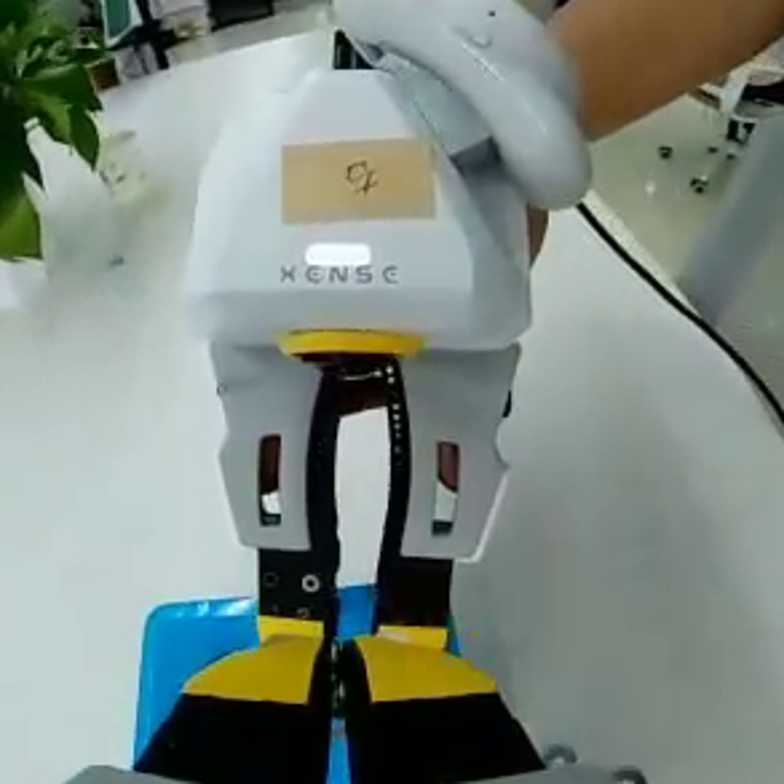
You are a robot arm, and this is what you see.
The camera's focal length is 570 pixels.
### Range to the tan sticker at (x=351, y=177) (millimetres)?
89

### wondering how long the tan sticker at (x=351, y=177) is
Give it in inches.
1.0

